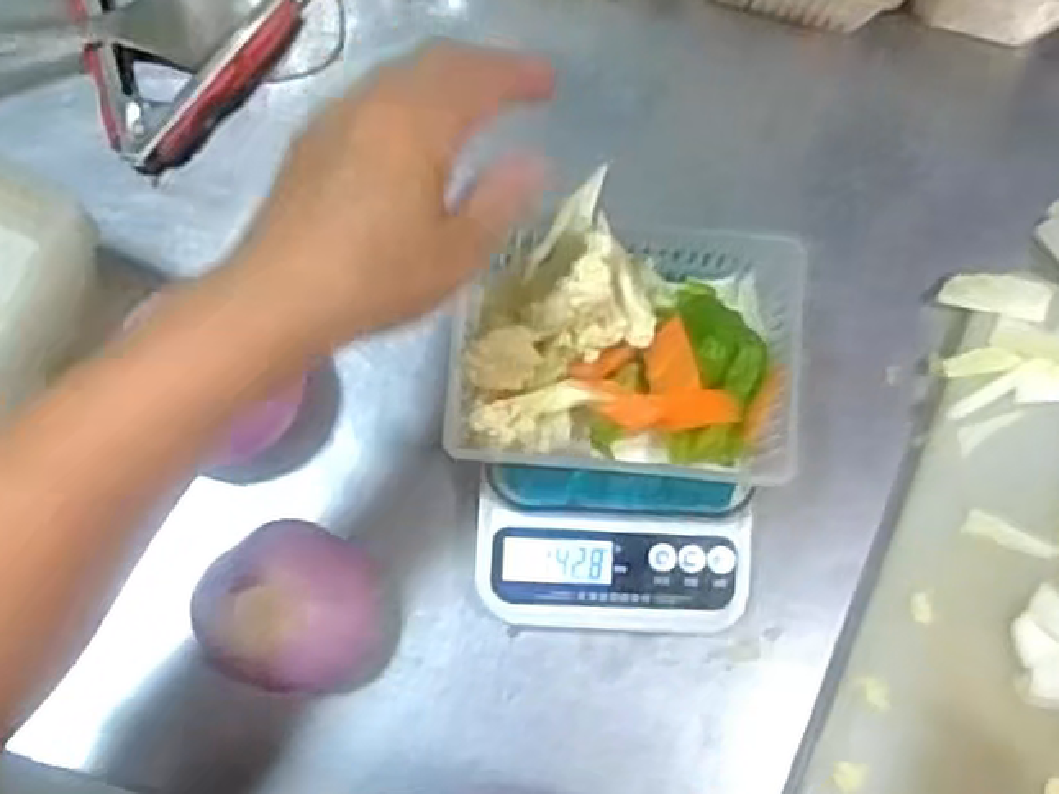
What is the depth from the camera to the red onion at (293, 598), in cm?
54.2
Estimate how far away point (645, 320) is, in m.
0.490
